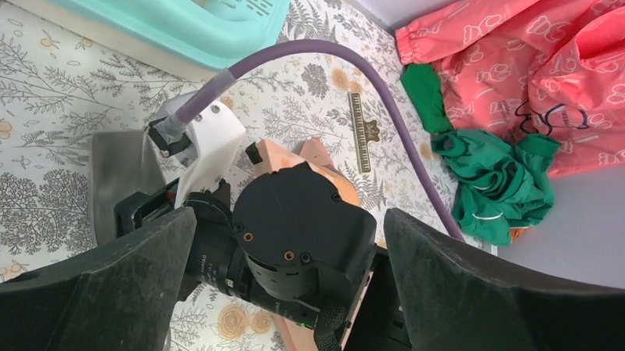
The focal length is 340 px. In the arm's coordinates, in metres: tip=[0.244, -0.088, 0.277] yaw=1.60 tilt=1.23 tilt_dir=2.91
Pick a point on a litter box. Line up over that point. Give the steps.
Litter box: pixel (188, 25)
Spot straight below the gripper: (270, 217)
Error right in the image ≈ -0.011 m
Error up in the image ≈ 0.194 m
Image right, in the arm's axes = (cos(yaw), sin(yaw)) = (cos(1.60), sin(1.60)) = (-0.029, 1.000)
Image up, in the arm's axes = (-sin(yaw), cos(yaw)) = (-1.000, -0.029)
Move = error right · image right + error up · image up = -0.011 · (-0.029, 1.000) + 0.194 · (-1.000, -0.029) = (-0.194, -0.017) m
New position = tip + move = (0.244, -0.088) + (-0.194, -0.017) = (0.050, -0.105) m
Distance to move = √((-0.194)² + (-0.017)²) = 0.195 m
Lined up already (within 0.02 m)? 0.195 ≥ 0.02, so no
